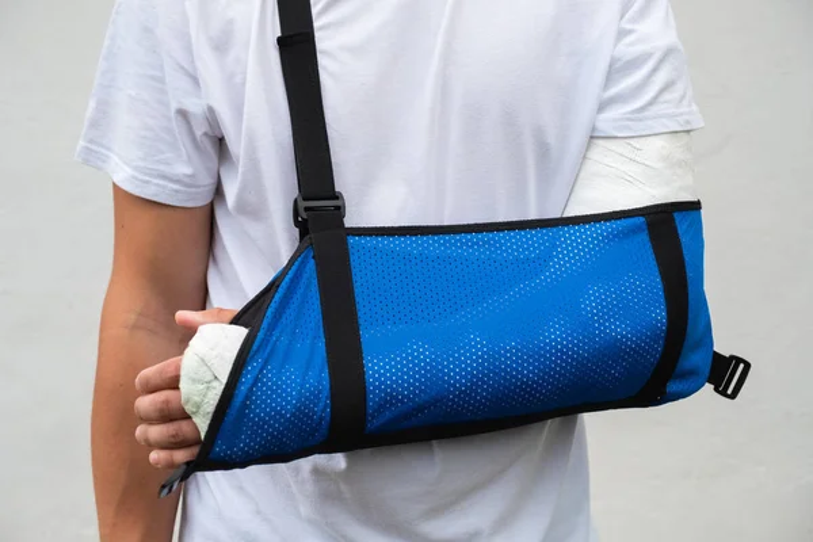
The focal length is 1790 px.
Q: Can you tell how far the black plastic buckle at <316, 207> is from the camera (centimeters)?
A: Depth: 140 cm.
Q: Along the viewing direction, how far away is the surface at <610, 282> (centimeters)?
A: About 144 cm.
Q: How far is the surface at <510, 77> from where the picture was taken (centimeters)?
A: Somewhere near 145 cm.
